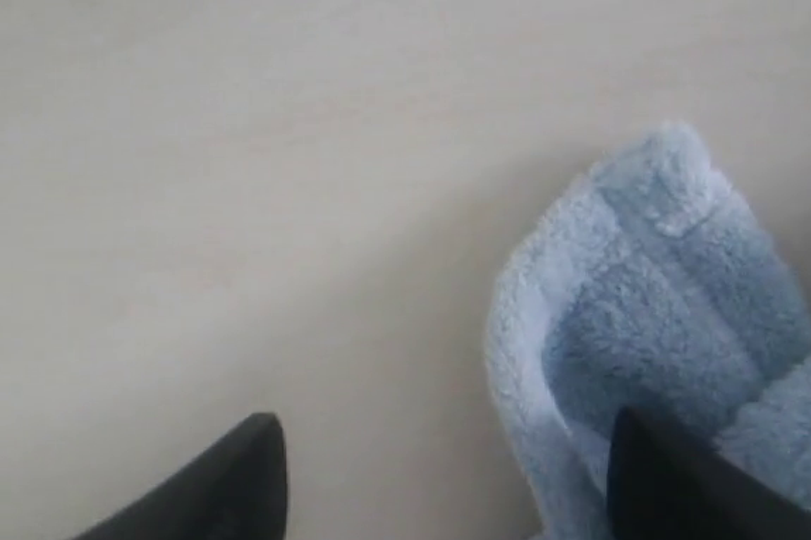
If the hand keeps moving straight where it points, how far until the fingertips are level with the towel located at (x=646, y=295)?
Approx. 1.1 inches.
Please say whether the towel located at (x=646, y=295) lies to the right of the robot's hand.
Yep
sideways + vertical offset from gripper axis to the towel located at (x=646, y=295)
1.5 inches to the right, 1.0 inches up.
